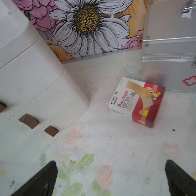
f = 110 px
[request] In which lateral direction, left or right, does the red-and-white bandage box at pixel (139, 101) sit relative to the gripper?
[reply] Hmm, right.
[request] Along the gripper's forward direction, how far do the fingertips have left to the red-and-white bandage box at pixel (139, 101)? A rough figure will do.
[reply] 20 centimetres ahead.
